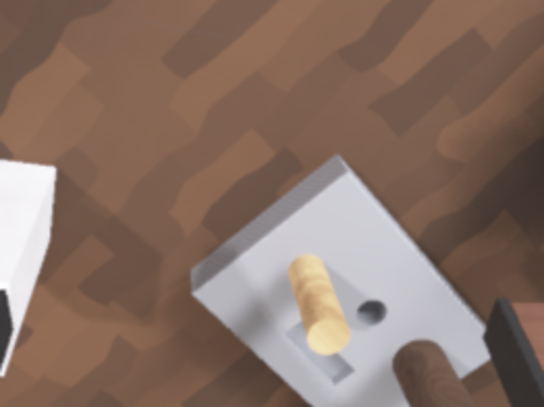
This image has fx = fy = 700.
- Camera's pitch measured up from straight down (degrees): 26 deg
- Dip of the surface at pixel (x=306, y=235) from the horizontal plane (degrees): 0 deg
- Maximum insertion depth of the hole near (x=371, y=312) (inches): 0.3 inches
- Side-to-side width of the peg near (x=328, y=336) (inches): 0.5 inches
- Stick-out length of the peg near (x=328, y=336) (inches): 1.4 inches
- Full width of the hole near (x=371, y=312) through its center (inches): 0.4 inches
